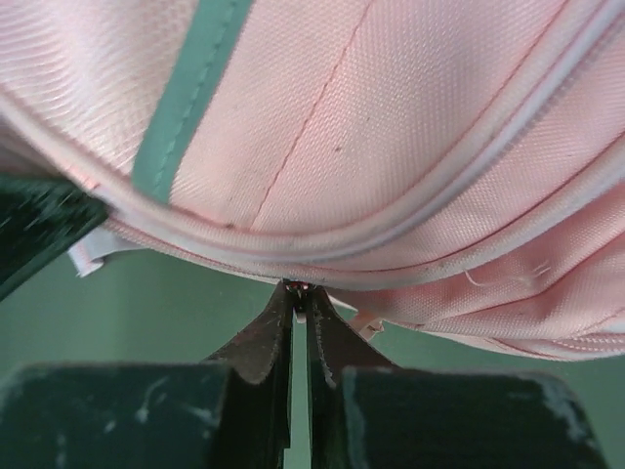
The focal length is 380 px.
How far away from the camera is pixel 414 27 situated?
82mm

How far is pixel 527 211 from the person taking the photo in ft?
0.33

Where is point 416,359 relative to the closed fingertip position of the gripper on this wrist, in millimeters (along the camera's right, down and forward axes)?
(60, 48, 61)

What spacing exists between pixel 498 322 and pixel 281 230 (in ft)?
0.27

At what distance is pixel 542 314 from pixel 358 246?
0.223 feet

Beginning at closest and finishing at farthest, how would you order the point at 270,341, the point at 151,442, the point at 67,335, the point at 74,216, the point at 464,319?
1. the point at 151,442
2. the point at 270,341
3. the point at 74,216
4. the point at 464,319
5. the point at 67,335

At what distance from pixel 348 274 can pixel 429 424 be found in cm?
8.8

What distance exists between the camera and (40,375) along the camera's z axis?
1.38 inches

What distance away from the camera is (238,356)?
3.12 inches

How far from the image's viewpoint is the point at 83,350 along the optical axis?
274 millimetres

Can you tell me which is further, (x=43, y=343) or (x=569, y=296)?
(x=43, y=343)

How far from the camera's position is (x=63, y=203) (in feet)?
0.36

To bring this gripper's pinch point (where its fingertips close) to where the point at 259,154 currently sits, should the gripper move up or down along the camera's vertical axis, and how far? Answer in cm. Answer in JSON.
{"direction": "up", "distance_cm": 4.1}

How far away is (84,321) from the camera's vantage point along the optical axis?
0.890 feet

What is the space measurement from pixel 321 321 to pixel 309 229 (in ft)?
0.09

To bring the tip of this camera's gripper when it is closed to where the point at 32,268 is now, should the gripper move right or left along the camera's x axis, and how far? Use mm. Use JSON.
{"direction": "left", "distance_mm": 75}

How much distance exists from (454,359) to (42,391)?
0.673ft

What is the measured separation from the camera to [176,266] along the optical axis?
0.805 ft

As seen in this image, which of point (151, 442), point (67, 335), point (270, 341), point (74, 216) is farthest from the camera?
point (67, 335)

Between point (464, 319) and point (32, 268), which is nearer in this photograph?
point (32, 268)

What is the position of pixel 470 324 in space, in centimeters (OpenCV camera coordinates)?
(5.5, 3.2, 13.3)

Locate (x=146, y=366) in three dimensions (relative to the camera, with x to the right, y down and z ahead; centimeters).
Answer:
(-1.5, 1.2, 3.5)

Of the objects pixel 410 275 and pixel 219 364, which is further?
pixel 410 275

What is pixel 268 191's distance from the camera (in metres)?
0.11

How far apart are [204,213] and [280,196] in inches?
0.97

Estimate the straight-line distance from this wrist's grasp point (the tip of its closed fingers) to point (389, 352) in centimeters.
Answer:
9.1

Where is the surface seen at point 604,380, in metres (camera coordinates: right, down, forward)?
(0.142, 0.072, 0.186)
